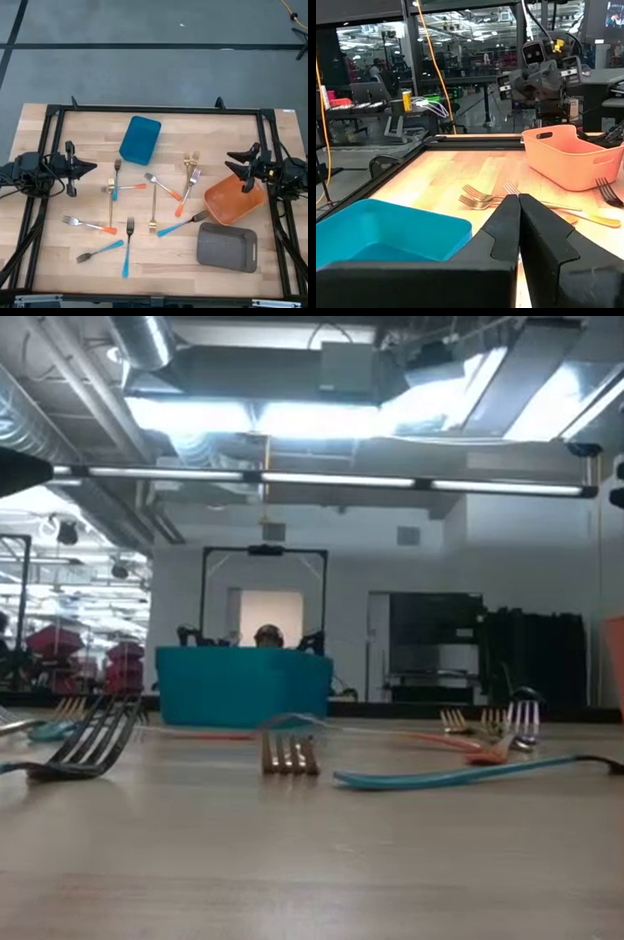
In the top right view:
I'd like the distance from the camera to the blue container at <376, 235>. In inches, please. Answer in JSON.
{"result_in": 16.2}
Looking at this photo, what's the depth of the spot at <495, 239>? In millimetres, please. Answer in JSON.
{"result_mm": 67}
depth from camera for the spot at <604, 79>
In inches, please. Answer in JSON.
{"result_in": 39.8}
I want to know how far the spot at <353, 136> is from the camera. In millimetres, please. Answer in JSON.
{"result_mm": 3861}
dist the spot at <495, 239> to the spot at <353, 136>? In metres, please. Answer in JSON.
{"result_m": 4.111}
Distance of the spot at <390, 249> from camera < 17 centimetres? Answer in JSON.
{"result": false}
